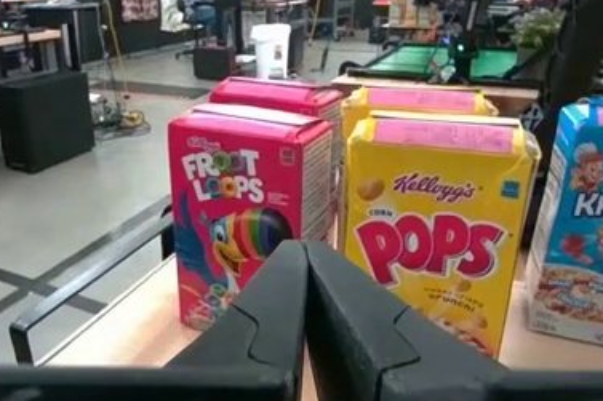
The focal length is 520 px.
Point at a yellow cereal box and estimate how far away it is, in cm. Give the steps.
Pixel: (440, 168)
Opposite edges: (348, 206), (518, 240)
Size in pixels = sqrt((518 - 348)^2 + (240 - 206)^2) = 173 px
True size ≈ 7.2 cm
Depth = focal length * true size / size in pixels = 520 * 7.2 / 173 = 21.6 cm
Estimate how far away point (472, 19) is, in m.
1.78
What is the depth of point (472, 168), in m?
0.21
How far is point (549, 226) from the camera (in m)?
0.27
